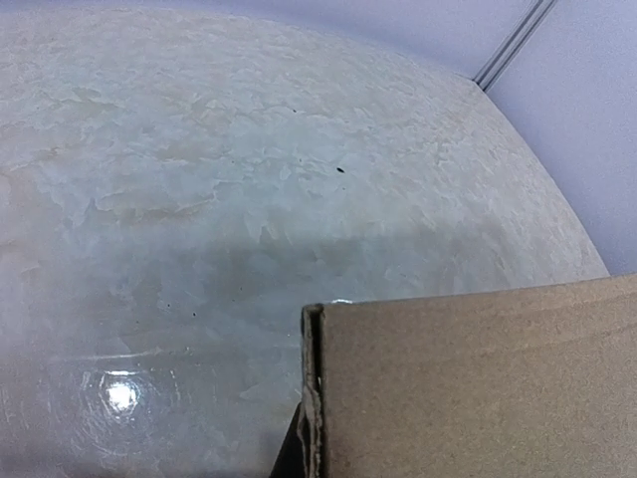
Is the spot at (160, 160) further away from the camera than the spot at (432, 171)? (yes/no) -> no
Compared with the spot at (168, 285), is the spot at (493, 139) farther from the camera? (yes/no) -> yes
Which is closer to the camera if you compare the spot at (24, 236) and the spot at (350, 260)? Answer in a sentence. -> In the depth comparison of the spot at (24, 236) and the spot at (350, 260), the closer one is the spot at (24, 236).
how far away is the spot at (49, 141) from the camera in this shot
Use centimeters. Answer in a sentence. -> The camera is separated from the spot at (49, 141) by 18.6 centimeters.
